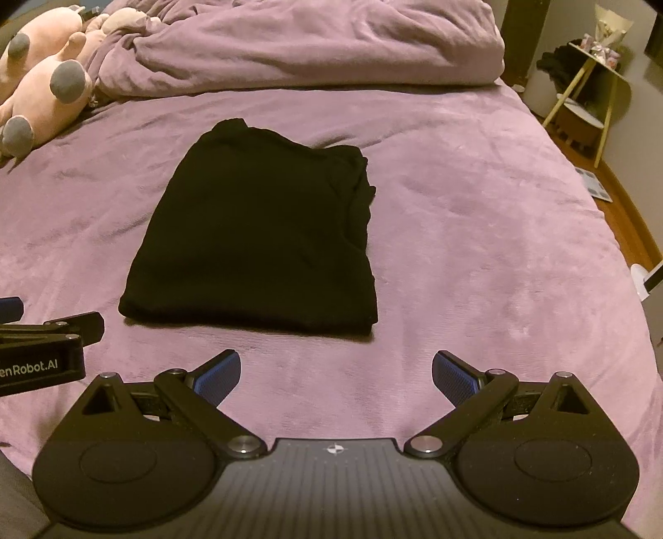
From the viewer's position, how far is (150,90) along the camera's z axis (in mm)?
503

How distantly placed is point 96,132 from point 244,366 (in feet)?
2.034

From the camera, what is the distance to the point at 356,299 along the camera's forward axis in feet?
0.766

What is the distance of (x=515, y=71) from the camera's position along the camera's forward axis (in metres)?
2.184

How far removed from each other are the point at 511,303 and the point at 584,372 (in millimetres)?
107

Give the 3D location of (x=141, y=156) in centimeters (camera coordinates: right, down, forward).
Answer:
(-30.2, -19.6, 38.8)

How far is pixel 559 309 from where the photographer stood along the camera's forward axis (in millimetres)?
252

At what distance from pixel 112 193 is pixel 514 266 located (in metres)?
0.511

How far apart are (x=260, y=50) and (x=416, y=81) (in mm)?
314

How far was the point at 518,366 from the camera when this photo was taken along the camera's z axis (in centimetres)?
22.1

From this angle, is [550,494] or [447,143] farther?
[447,143]

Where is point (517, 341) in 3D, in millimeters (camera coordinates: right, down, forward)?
(161, 52, 235)

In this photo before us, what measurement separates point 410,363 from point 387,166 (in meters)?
0.254

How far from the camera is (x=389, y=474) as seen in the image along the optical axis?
0.049 meters

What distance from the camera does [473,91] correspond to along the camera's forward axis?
53.0cm

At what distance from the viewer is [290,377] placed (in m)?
0.222

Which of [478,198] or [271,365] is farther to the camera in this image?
[478,198]

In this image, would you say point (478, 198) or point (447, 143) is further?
point (447, 143)

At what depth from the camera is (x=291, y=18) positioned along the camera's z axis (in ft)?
1.545

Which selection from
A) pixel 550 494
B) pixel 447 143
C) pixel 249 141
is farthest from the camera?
pixel 447 143

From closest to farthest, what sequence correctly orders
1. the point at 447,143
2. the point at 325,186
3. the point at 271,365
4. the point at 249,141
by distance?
1. the point at 271,365
2. the point at 325,186
3. the point at 249,141
4. the point at 447,143

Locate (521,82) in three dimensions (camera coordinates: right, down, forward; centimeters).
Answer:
(173.7, -184.6, 203.5)

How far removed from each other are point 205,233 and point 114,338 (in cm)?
13.1
